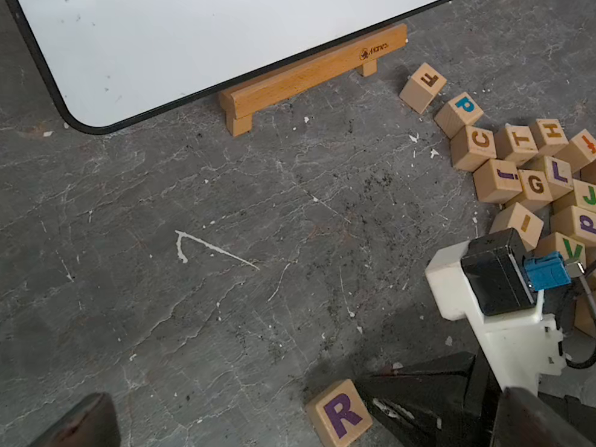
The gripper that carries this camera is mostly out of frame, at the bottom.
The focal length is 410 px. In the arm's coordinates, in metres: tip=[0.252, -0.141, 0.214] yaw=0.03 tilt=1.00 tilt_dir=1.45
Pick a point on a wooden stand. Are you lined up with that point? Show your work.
Wooden stand: at (305, 80)
Going straight down, the gripper lands at: (233, 429)
Gap right in the image ≈ 0.033 m
Gap up in the image ≈ 0.239 m
Image right, in the arm's axes = (cos(yaw), sin(yaw)) = (cos(0.03), sin(0.03)) = (1.000, 0.030)
Image up, in the arm's axes = (-sin(yaw), cos(yaw)) = (-0.030, 1.000)
Move = gap right × image right + gap up × image up = 0.033 × (1.000, 0.030) + 0.239 × (-0.030, 1.000) = (0.026, 0.240) m
Target = tip + move = (0.252, -0.141) + (0.026, 0.240) = (0.278, 0.099) m
Distance to move = √(0.026² + 0.240²) = 0.241 m
Lined up (within 0.02 m)? 0.241 ≥ 0.02, so no
